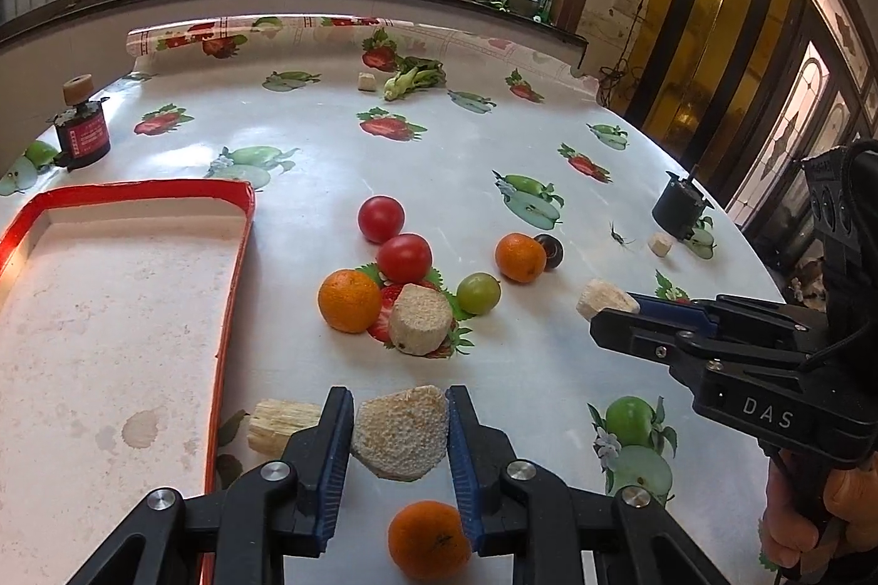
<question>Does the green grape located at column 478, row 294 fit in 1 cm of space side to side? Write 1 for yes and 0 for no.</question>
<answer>0</answer>
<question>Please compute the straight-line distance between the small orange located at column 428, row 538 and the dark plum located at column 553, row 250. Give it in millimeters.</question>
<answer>approximately 219 mm</answer>
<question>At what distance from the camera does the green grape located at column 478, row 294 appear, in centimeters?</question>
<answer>approximately 22.9 cm</answer>
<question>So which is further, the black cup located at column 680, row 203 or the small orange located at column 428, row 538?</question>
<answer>the black cup</answer>
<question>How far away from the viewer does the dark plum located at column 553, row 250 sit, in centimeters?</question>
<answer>approximately 27.0 cm</answer>
